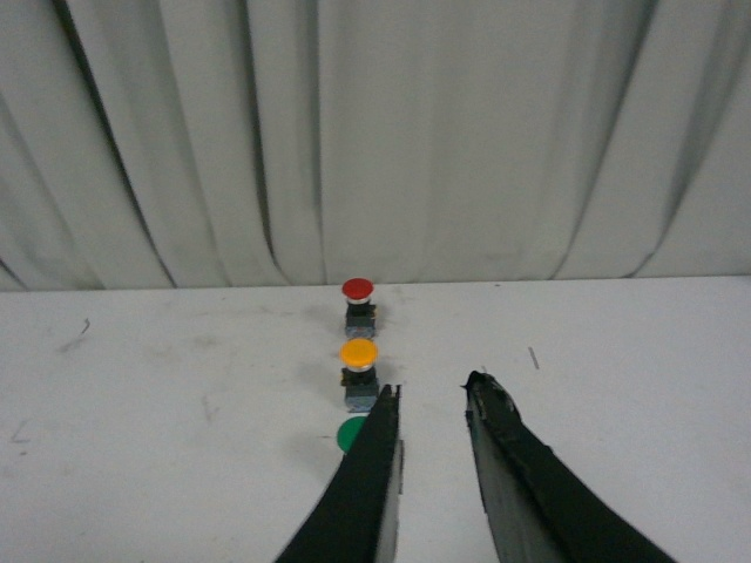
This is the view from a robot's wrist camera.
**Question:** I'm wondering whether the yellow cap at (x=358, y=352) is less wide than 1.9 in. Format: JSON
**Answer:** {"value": true}

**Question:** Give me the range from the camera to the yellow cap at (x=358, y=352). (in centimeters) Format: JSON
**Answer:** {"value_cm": 46.3}

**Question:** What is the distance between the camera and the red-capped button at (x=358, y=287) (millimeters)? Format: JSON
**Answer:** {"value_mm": 559}

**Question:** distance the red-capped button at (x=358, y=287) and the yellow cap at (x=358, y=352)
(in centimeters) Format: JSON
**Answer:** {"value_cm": 11.5}

